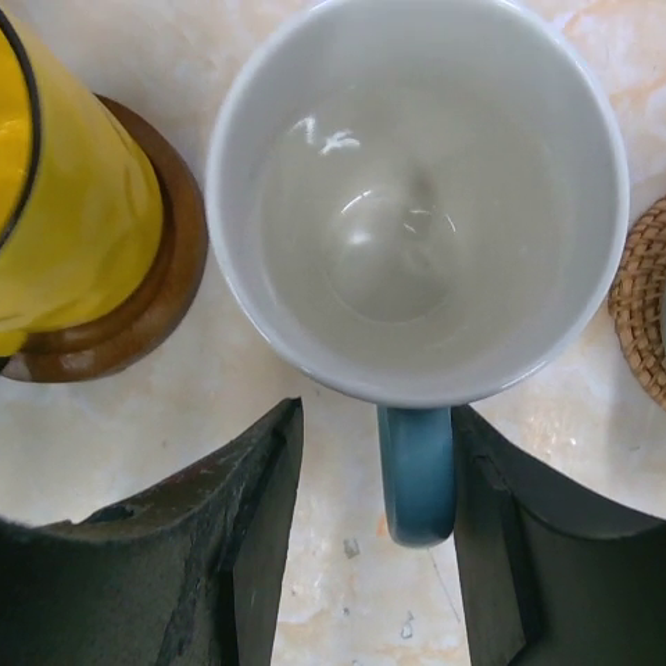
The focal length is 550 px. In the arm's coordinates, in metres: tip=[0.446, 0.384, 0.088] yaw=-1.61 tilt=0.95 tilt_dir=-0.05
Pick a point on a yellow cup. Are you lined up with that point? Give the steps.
Yellow cup: pixel (52, 200)
Where the gripper would land if lowered vertically: (373, 411)
Gap right in the image ≈ -0.074 m
Gap up in the image ≈ 0.049 m
Image right, in the arm's axes = (cos(yaw), sin(yaw)) = (cos(-1.61), sin(-1.61)) = (-0.039, -0.999)
Image up, in the arm's axes = (-sin(yaw), cos(yaw)) = (0.999, -0.039)
Move = gap right × image right + gap up × image up = -0.074 × (-0.039, -0.999) + 0.049 × (0.999, -0.039) = (0.052, 0.072) m
New position = tip + move = (0.446, 0.384) + (0.052, 0.072) = (0.498, 0.456) m
Distance to move = √(0.052² + 0.072²) = 0.089 m
Lined up (within 0.02 m)? 0.089 ≥ 0.02, so no
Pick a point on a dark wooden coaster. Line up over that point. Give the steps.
Dark wooden coaster: pixel (92, 350)
Where the gripper would land if lowered vertically: (373, 411)
Gap right in the image ≈ -0.104 m
Gap up in the image ≈ 0.019 m
Image right, in the arm's axes = (cos(yaw), sin(yaw)) = (cos(-1.61), sin(-1.61)) = (-0.039, -0.999)
Image up, in the arm's axes = (-sin(yaw), cos(yaw)) = (0.999, -0.039)
Move = gap right × image right + gap up × image up = -0.104 × (-0.039, -0.999) + 0.019 × (0.999, -0.039) = (0.023, 0.103) m
New position = tip + move = (0.446, 0.384) + (0.023, 0.103) = (0.469, 0.487) m
Distance to move = √(0.023² + 0.103²) = 0.106 m
Lined up before the move (within 0.02 m)? 0.106 ≥ 0.02, so no
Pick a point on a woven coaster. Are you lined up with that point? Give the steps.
Woven coaster: pixel (662, 229)
Where the gripper would land if lowered vertically: (373, 411)
Gap right in the image ≈ 0.113 m
Gap up in the image ≈ 0.068 m
Image right, in the arm's axes = (cos(yaw), sin(yaw)) = (cos(-1.61), sin(-1.61)) = (-0.039, -0.999)
Image up, in the arm's axes = (-sin(yaw), cos(yaw)) = (0.999, -0.039)
Move = gap right × image right + gap up × image up = 0.113 × (-0.039, -0.999) + 0.068 × (0.999, -0.039) = (0.064, -0.116) m
New position = tip + move = (0.446, 0.384) + (0.064, -0.116) = (0.510, 0.268) m
Distance to move = √(0.064² + (-0.116)²) = 0.132 m
Lined up (within 0.02 m)? 0.132 ≥ 0.02, so no
